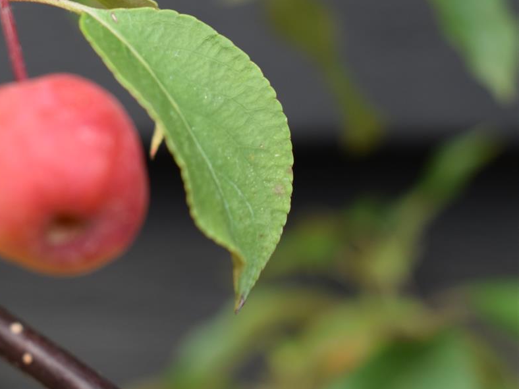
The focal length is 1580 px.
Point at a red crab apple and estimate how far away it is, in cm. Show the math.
Position in the image: (52, 174)
Opposite edges: (0, 85), (105, 263)
Apparent size = √((105 − 0)² + (263 − 85)²) = 207 px
Real size ≈ 3.2 cm
Distance from the camera = focal length × real size / apparent size = 1580 × 3.2 / 207 = 24.4 cm
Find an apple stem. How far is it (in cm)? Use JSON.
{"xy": [6, 24], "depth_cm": 25.3}
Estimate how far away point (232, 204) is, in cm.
21.8
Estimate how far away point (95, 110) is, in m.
0.25
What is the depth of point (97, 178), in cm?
24.1
